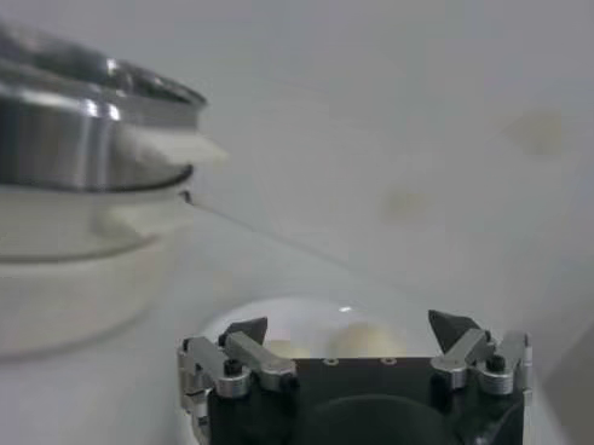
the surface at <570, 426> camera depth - 59.4 cm
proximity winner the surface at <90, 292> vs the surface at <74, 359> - the surface at <74, 359>
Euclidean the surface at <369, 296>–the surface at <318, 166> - 23.2 cm
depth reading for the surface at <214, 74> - 68.8 cm
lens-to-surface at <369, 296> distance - 65.6 cm
